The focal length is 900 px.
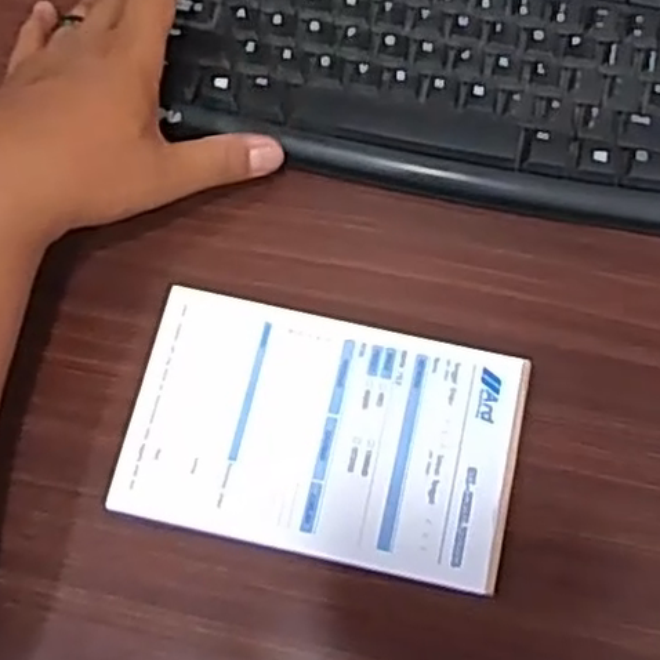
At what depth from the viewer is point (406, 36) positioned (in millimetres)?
457

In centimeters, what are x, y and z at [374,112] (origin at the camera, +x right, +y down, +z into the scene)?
(2.2, -10.6, 44.6)

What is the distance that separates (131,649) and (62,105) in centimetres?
22.8

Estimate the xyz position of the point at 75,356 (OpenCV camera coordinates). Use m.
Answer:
(-0.117, 0.012, 0.414)

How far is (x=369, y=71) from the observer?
451 millimetres

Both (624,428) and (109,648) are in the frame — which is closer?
(109,648)

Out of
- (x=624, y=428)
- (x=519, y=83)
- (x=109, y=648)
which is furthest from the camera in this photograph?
(x=519, y=83)

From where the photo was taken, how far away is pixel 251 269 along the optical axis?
1.421 feet

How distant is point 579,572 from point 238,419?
0.16 meters

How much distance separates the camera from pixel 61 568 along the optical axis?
0.38 m

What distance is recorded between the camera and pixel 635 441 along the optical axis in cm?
40.5

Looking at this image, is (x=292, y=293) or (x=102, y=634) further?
(x=292, y=293)

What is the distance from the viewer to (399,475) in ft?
1.28

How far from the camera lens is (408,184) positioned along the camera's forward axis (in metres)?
0.45

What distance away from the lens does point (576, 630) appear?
37.1 centimetres

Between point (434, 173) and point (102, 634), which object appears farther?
point (434, 173)

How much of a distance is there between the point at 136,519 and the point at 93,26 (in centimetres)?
22.9

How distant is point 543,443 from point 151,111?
22.9cm

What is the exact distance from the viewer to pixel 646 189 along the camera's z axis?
43.1 cm

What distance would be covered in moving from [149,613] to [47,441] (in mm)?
89

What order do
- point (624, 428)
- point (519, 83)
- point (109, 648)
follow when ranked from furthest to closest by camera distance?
point (519, 83)
point (624, 428)
point (109, 648)

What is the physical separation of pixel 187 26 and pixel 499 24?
0.512 feet

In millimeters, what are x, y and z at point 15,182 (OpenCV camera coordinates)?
(-126, -59, 363)
